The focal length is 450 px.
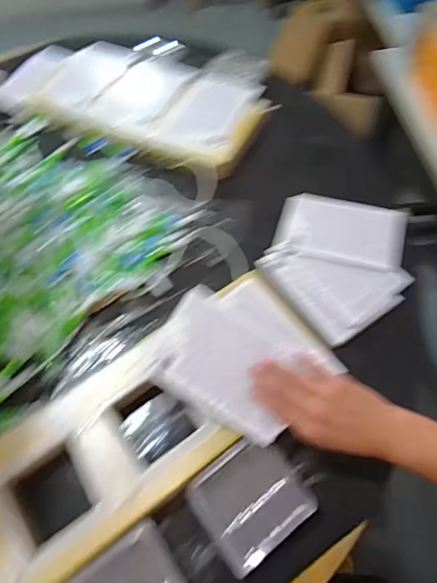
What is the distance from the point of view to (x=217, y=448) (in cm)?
53.1

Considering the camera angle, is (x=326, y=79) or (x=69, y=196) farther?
(x=326, y=79)

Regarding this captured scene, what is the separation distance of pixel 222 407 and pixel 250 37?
229.8 cm

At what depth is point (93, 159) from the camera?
0.790 meters

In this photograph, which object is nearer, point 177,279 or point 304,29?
point 177,279

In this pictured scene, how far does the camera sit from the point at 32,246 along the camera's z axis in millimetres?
682

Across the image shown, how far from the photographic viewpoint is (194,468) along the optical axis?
527mm

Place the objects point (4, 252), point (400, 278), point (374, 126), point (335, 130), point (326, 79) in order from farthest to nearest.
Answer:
point (326, 79)
point (374, 126)
point (335, 130)
point (4, 252)
point (400, 278)

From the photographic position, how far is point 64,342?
0.635 m

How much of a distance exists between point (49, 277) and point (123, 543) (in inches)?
13.83

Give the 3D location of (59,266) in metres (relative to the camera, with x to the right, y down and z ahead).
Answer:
(-0.231, -0.039, 0.662)

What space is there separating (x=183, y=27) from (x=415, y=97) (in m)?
2.070

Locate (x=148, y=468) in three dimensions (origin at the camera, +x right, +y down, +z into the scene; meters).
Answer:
(-0.078, 0.197, 0.532)

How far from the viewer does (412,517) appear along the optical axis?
1198mm

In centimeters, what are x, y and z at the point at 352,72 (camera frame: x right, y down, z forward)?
(45.0, -73.8, 141.5)

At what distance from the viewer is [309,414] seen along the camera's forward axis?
0.492 m

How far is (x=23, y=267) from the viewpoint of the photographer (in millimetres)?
663

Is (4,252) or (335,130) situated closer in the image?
(4,252)

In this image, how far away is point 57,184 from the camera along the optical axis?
0.748 m

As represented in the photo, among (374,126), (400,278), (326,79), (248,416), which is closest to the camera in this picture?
(248,416)

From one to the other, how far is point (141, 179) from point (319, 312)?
14.83 inches

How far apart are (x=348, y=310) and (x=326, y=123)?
399 mm

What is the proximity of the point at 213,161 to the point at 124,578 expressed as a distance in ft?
1.824
